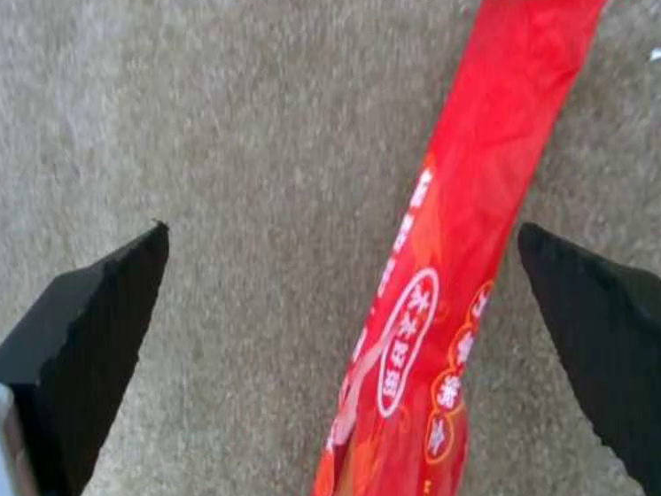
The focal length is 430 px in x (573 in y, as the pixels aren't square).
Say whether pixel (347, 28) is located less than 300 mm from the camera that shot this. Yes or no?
yes
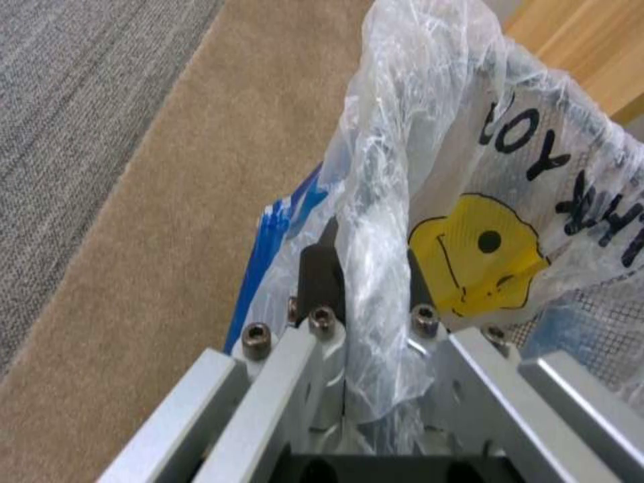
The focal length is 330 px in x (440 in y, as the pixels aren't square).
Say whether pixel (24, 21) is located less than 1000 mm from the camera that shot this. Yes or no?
yes
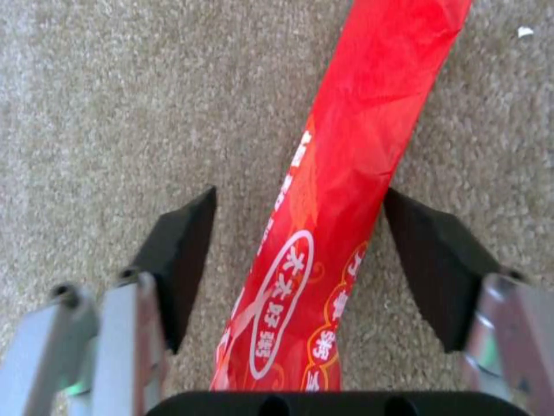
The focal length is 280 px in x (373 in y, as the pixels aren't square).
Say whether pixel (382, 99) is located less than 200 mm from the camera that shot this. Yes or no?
yes
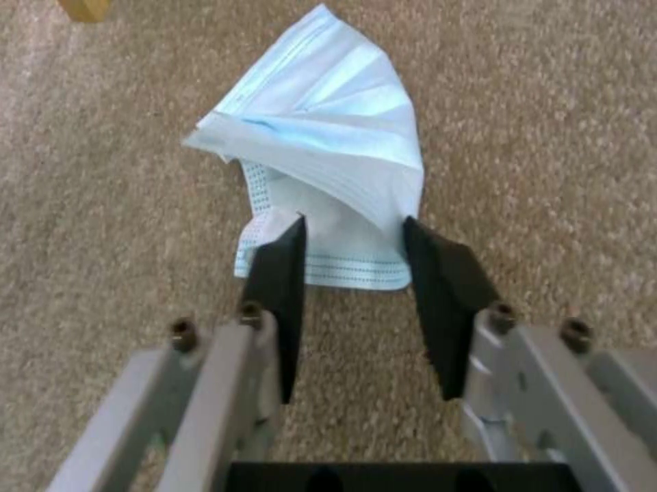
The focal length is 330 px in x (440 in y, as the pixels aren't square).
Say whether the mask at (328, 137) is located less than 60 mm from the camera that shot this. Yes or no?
no
